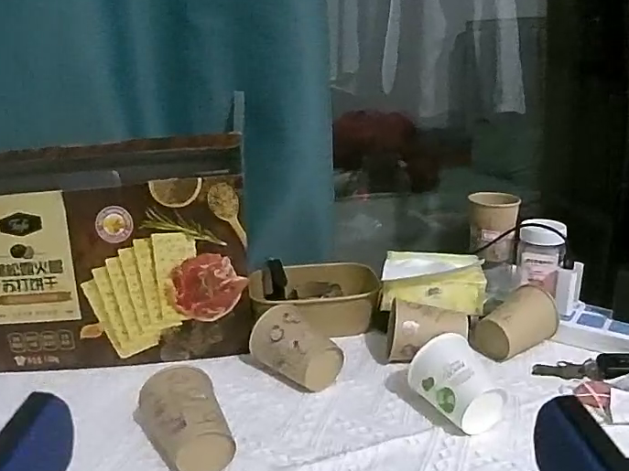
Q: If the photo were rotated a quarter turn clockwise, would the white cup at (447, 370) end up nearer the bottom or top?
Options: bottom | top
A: bottom
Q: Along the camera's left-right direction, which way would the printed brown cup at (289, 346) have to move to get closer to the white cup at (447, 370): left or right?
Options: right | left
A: right
